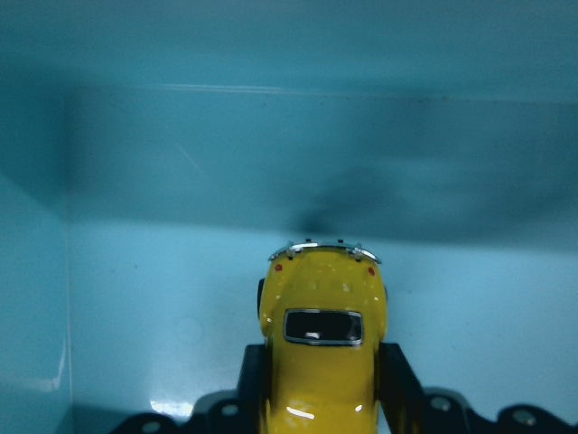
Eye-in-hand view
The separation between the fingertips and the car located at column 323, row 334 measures 0.03 m.
